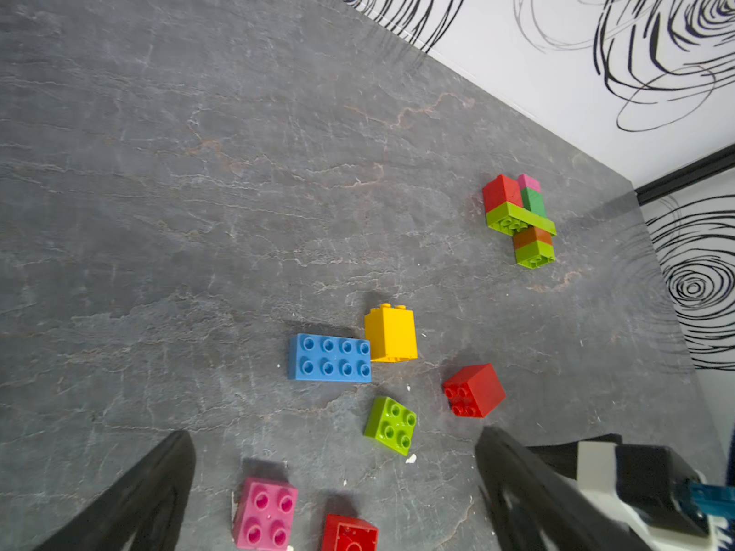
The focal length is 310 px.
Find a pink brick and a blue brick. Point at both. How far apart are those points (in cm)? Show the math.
Pink brick: pixel (264, 515), depth ≈ 18.7 cm
Blue brick: pixel (325, 358), depth ≈ 23.5 cm
Difference in the image plane ≈ 8.5 cm
Depth difference = 23.5 - 18.7 = 4.8 cm
Distance = √(difference in the image plane² + depth difference²) = √(8.5² + 4.8²) = 9.8 cm
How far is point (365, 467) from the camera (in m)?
0.243
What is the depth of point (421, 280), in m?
0.329
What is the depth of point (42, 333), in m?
0.184
